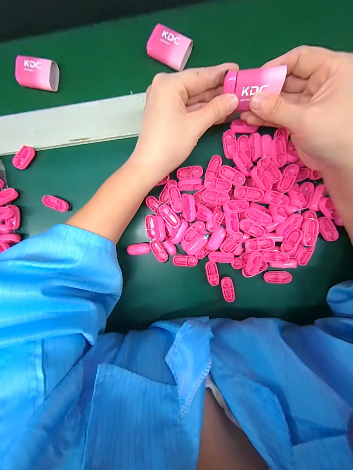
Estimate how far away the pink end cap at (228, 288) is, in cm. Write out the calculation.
Opposite edges: (225, 276), (230, 302)
True span ≈ 3.7 cm
Span in the image = √((230 − 225)² + (302 − 276)²) = 26 px
Focal length ≈ 170 px
Distance = focal length × true span / span in the image = 170 × 3.7 / 26 = 24.2 cm
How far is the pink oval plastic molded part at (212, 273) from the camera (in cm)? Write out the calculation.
Opposite edges: (209, 261), (214, 286)
True span ≈ 3.5 cm
Span in the image = √((214 − 209)² + (286 − 261)²) = 25 px
Distance = focal length × true span / span in the image = 170 × 3.5 / 25 = 23.8 cm
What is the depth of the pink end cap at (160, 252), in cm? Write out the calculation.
Opposite edges: (152, 240), (165, 262)
True span ≈ 3.6 cm
Span in the image = √((165 − 152)² + (262 − 240)²) = 26 px
Distance = focal length × true span / span in the image = 170 × 3.6 / 26 = 23.5 cm
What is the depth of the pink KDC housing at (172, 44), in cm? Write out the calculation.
Opposite edges: (149, 37), (189, 57)
True span ≈ 5.6 cm
Span in the image = √((189 − 149)² + (57 − 37)²) = 45 px
Distance = focal length × true span / span in the image = 170 × 5.6 / 45 = 21.2 cm
